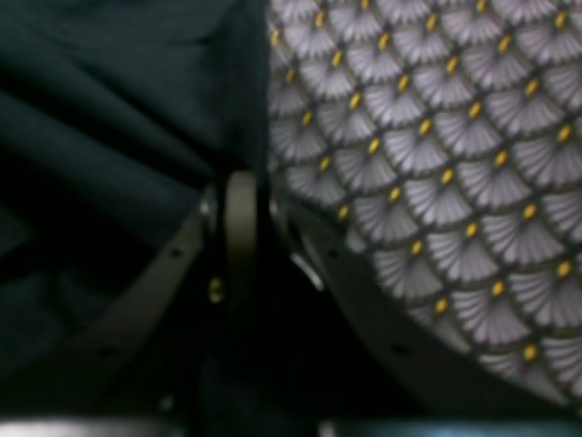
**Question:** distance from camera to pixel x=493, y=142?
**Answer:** 7.4 inches from the camera.

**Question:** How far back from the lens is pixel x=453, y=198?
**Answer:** Looks like 7.3 inches.

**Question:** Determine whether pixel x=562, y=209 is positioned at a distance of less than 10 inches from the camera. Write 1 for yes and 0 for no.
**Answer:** 1

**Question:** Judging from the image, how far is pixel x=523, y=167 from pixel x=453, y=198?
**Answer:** That's roughly 1.4 inches.

